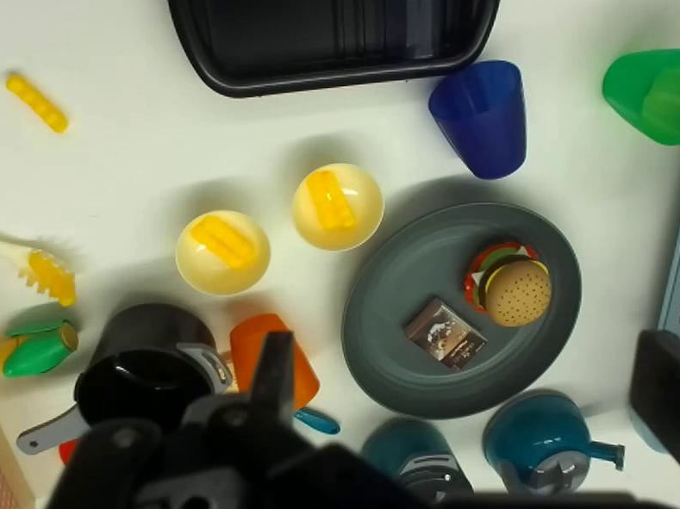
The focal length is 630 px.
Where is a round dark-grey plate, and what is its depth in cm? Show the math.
Position in the image: (415, 268)
Opposite edges: (348, 366), (573, 253)
Size in the image = sqrt((573 - 348)**2 + (366 - 253)**2) = 252 px
Actual size ~ 25.1 cm
Distance = focal length * actual size / size in the image = 630 * 25.1 / 252 = 62.8 cm
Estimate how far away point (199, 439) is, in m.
0.115
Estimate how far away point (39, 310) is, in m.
0.579
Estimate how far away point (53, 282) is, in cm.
54.4
